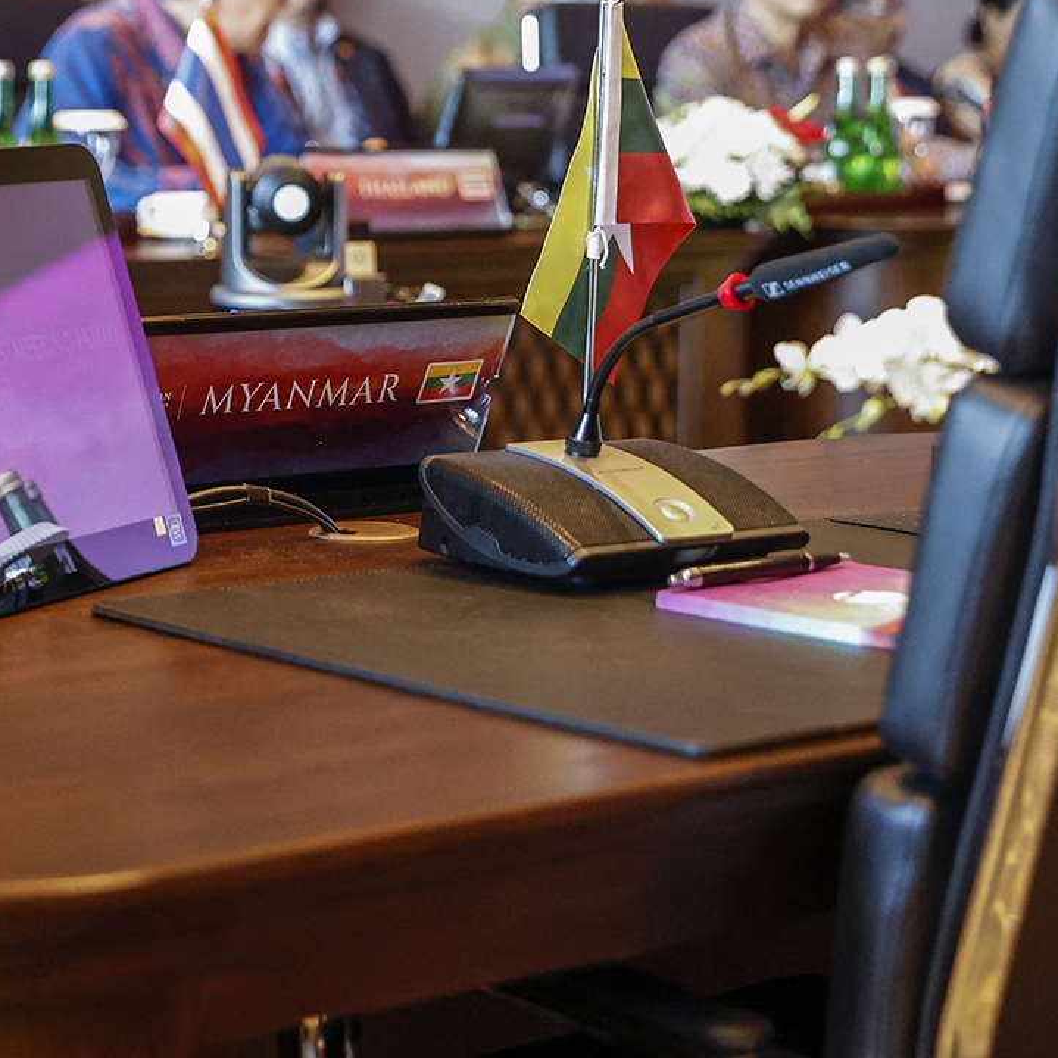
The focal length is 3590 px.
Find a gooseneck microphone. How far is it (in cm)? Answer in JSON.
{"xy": [624, 478], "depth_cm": 236.3}
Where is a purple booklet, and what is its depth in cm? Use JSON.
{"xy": [807, 604], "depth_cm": 223.8}
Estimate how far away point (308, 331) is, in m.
2.481
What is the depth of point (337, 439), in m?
2.547
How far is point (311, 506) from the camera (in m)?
2.521
